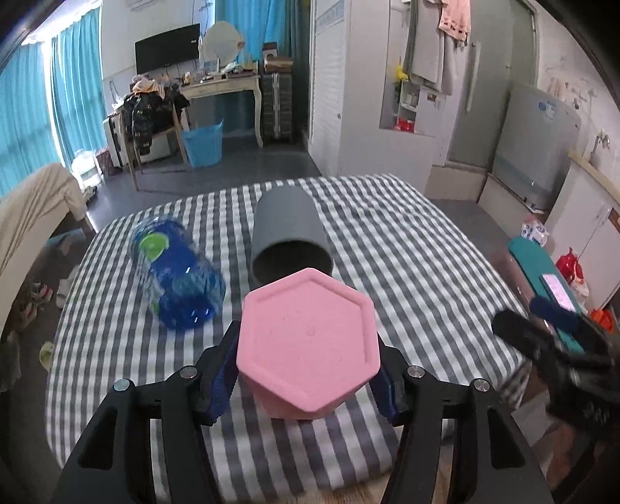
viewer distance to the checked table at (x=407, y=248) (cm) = 27.9
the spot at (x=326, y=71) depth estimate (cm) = 104.7
